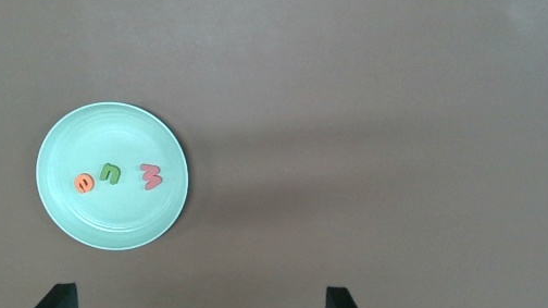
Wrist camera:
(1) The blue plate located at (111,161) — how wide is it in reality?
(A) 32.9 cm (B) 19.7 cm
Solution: (B)
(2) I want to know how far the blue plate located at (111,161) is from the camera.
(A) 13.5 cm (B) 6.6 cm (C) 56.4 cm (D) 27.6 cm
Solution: (C)
